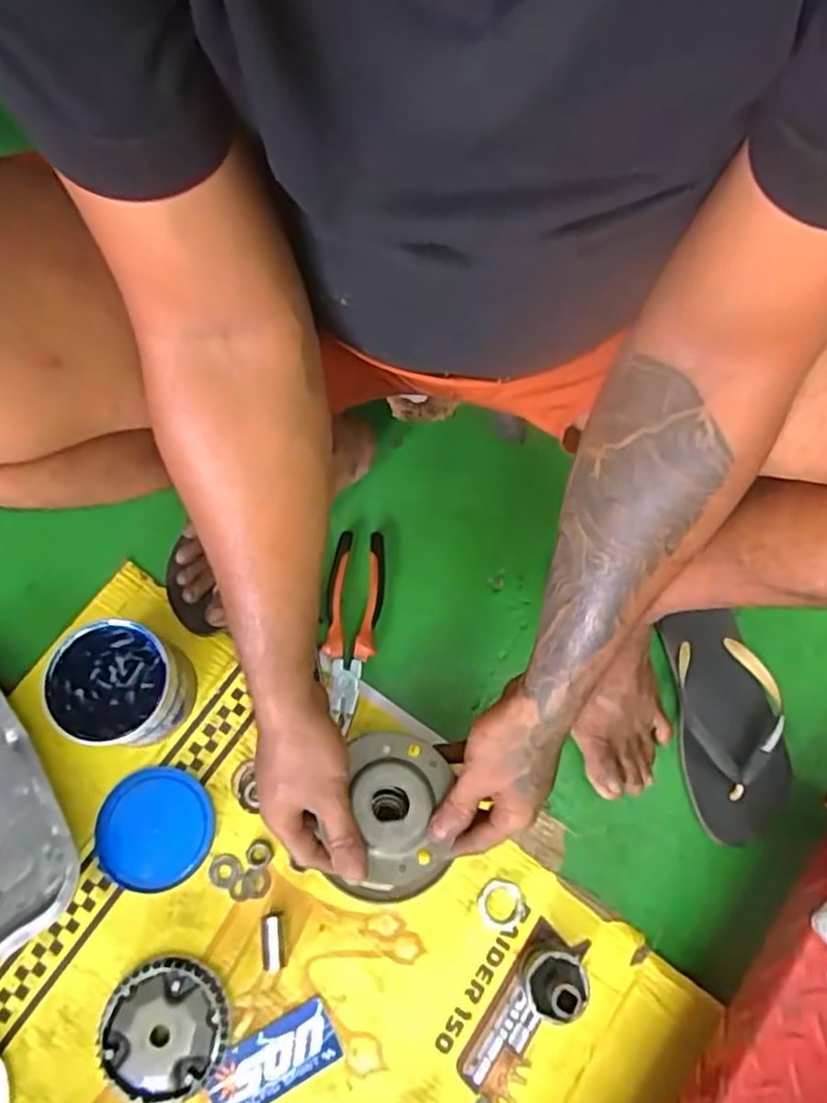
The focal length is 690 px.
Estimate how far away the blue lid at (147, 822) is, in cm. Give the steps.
Edge pixels: (155, 766), (154, 893)
Actual size parallel to the image plane ≈ 11.4 cm
Size in the image = √((155 - 154)² + (893 - 766)²) = 127 px
Distance from the camera = focal length · actual size / size in the image = 690 · 11.4 / 127 = 61.9 cm
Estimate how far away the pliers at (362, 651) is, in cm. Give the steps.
Edge pixels: (371, 534), (344, 737)
Actual size parallel to the image plane ≈ 19.8 cm
Size in the image = √((371 - 344)² + (737 - 534)²) = 205 px
Distance from the camera = focal length · actual size / size in the image = 690 · 19.8 / 205 = 66.6 cm
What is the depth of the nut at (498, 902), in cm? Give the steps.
Edge pixels: (501, 879), (501, 931)
Actual size parallel to the image plane ≈ 4.6 cm
Size in the image = 931 - 879 = 52 px
Distance from the camera = focal length · actual size / size in the image = 690 · 4.6 / 52 = 61.0 cm
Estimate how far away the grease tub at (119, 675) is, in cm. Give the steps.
Edge pixels: (43, 682), (196, 682)
Actual size parallel to the image plane ≈ 13.3 cm
Size in the image = 196 - 43 = 153 px
Distance from the camera = focal length · actual size / size in the image = 690 · 13.3 / 153 = 60.0 cm
